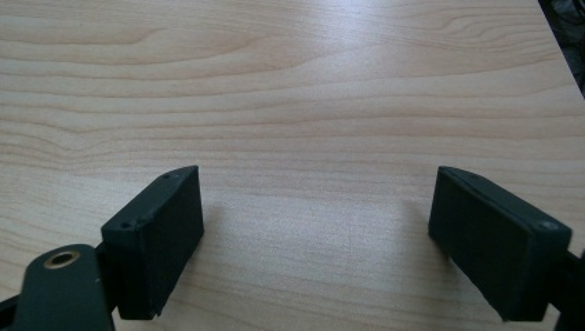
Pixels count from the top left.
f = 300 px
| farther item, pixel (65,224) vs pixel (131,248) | Pixel (65,224). |
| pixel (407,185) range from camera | 11.2 cm. |
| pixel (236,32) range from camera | 15.3 cm. |
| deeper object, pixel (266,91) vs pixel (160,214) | Pixel (266,91). |
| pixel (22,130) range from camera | 12.4 cm. |
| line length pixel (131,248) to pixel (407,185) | 9.2 cm. |
